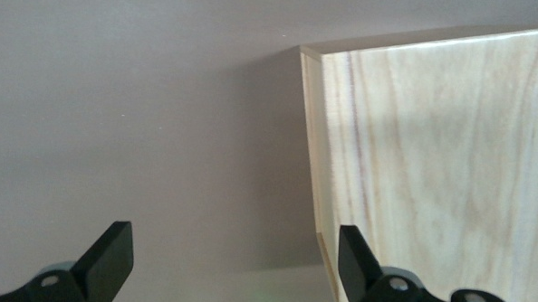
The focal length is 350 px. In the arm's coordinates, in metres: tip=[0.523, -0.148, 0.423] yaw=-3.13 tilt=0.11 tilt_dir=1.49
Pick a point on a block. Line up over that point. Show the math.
Block: at (425, 119)
Going straight down, the gripper lands at: (254, 100)
Offset right in the image ≈ 0.189 m
Offset up in the image ≈ 0.008 m (as if seen from straight overhead; perspective puts the point's pixel below the landing spot)
Image right, in the arm's axes = (cos(yaw), sin(yaw)) = (cos(-3.13), sin(-3.13)) = (-1.000, -0.012)
Image up, in the arm's axes = (-sin(yaw), cos(yaw)) = (0.012, -1.000)
Move = offset right × image right + offset up × image up = 0.189 × (-1.000, -0.012) + 0.008 × (0.012, -1.000) = (-0.189, -0.010) m
New position = tip + move = (0.523, -0.148) + (-0.189, -0.010) = (0.334, -0.158) m
Length of the move = √((-0.189)² + (-0.010)²) = 0.189 m
Lined up already (within 0.02 m)? 0.189 ≥ 0.02, so no
